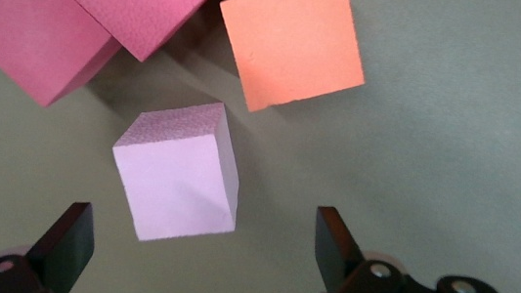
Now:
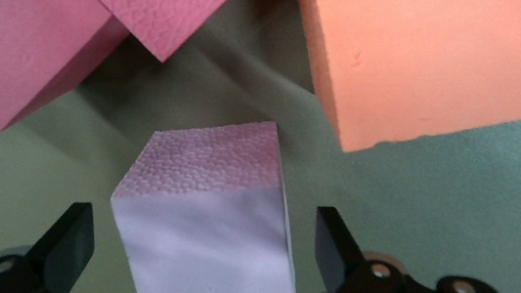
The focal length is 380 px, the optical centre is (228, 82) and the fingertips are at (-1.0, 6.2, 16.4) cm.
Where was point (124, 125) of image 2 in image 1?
[120, 109]
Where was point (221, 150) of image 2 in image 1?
[183, 120]
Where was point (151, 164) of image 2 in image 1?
[138, 130]
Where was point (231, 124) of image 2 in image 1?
[193, 105]
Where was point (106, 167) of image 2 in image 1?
[108, 138]
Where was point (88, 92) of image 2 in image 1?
[96, 87]
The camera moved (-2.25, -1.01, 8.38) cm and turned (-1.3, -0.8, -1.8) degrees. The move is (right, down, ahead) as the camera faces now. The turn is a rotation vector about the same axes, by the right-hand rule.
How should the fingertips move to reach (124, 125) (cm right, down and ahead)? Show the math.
In image 1: (120, 109)
Lens distortion: small
With the camera's turn undone = (120, 109) rotated by (1.3, 0.8, 1.8) degrees = (125, 97)
Parallax in y = 97 - 125 = -28 px
Pixels from centre = 97 - 82 = 15 px
Depth = (focal length * move down - pixels from centre * move ahead) / parallax = (380 * (-1.01) - 15 * 8.38) / (-28) = (-383.8 - 125.7) / (-28) = -509.5 / (-28) = 18.2 cm
Right of the camera = (x - centre x) * depth / focal length = (124 - 228) * 18.2 / 380 = -5.0 cm
Down from the camera = (y - centre y) * depth / focal length = (125 - 82) * 18.2 / 380 = 2.1 cm
From the fingertips = (right, down, depth) - fingertips = (-5.0, 2.1, 18.2) - (-1.0, 6.2, 16.4) = (-4.0, -4.1, 1.8) cm
Would closing now pinch that exact spot? no
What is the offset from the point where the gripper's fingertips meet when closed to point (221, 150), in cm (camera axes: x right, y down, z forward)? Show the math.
In image 1: (183, 120)
Lens distortion: small
With the camera's turn undone = (183, 120) rotated by (1.3, 0.8, 1.8) degrees = (187, 110)
Parallax in y = 110 - 150 = -40 px
Pixels from centre = 110 - 82 = 28 px
Depth = (focal length * move down - pixels from centre * move ahead) / parallax = (380 * (-1.01) - 28 * 8.38) / (-40) = (-383.8 - 234.64) / (-40) = -618.44 / (-40) = 15.5 cm
Right of the camera = (x - centre x) * depth / focal length = (221 - 228) * 15.5 / 380 = -0.3 cm
Down from the camera = (y - centre y) * depth / focal length = (150 - 82) * 15.5 / 380 = 2.8 cm
From the fingertips = (right, down, depth) - fingertips = (-0.3, 2.8, 15.5) - (-1.0, 6.2, 16.4) = (0.7, -3.4, -0.9) cm
Would closing now pinch that exact spot? no
